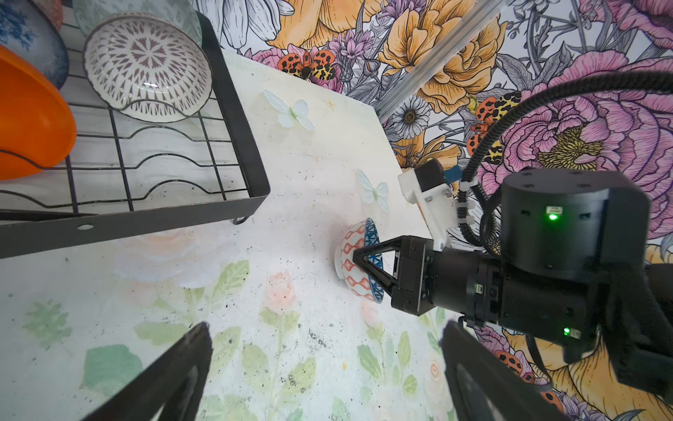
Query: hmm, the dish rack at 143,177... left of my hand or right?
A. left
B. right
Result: A
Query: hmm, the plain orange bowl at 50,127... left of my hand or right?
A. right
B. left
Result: B
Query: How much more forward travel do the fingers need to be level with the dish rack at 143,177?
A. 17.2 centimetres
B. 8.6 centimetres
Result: A
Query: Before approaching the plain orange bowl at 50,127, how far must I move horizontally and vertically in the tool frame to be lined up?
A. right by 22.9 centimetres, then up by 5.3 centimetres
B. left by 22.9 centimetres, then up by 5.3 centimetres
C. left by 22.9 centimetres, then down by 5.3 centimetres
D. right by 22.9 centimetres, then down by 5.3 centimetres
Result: B
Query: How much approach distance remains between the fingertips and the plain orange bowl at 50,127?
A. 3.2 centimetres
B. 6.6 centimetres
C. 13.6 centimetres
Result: C
